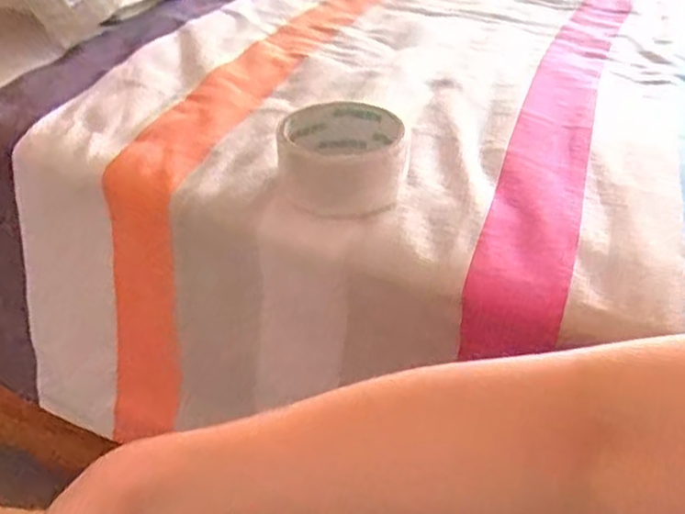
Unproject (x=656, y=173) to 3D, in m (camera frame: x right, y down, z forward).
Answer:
(0.228, -0.061, 0.519)

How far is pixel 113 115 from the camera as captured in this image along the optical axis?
543 mm

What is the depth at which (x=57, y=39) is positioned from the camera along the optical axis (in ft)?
2.00

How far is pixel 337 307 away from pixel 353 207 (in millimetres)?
67

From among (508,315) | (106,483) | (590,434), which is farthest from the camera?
(508,315)

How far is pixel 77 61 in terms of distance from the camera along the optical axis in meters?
0.62

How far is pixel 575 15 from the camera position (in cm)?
83.6

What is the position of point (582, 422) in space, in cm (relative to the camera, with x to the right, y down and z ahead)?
(9.5, 6.6, 28.3)

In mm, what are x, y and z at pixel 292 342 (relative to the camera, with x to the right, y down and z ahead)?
(-35, 60, 501)

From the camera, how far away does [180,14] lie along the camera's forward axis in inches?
29.40

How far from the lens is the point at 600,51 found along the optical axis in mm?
743

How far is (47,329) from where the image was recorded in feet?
1.93

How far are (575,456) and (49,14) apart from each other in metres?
0.55

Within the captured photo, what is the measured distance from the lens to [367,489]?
1.047 ft

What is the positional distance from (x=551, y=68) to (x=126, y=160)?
1.354 feet

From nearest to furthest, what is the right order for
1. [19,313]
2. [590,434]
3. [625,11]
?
[590,434] < [19,313] < [625,11]

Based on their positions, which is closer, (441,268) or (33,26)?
(441,268)

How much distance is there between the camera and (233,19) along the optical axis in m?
0.74

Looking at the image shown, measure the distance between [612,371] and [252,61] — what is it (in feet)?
1.50

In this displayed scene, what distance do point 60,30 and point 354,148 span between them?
0.29m

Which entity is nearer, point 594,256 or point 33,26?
point 594,256

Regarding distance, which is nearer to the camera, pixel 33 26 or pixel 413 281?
pixel 413 281

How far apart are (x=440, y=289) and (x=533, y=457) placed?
150mm
